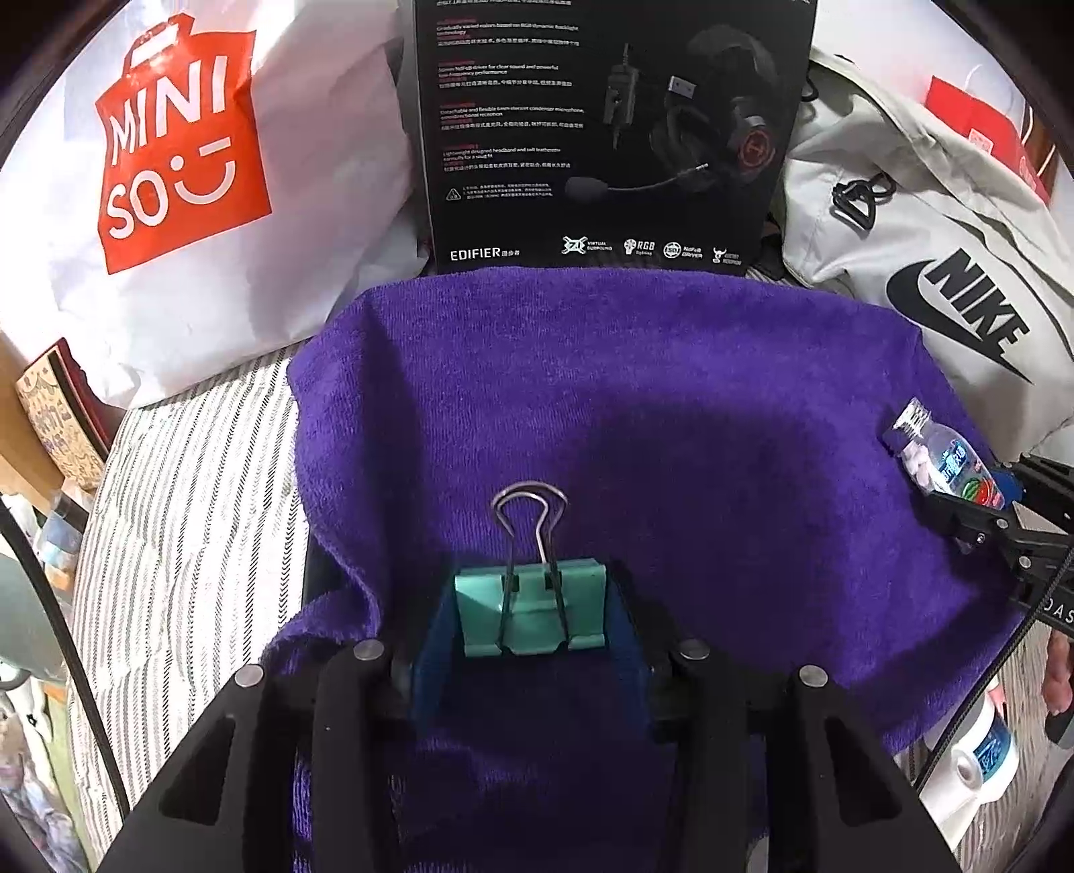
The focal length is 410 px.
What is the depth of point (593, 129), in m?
0.153
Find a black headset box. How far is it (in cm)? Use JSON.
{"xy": [587, 131], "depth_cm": 15.4}
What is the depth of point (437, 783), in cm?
9.0
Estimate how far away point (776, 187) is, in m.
0.179
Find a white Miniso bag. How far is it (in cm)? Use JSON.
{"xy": [236, 201], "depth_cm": 9.7}
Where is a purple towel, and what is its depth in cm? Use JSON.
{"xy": [706, 420], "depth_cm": 16.3}
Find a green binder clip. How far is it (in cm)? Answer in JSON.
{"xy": [531, 608], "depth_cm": 10.8}
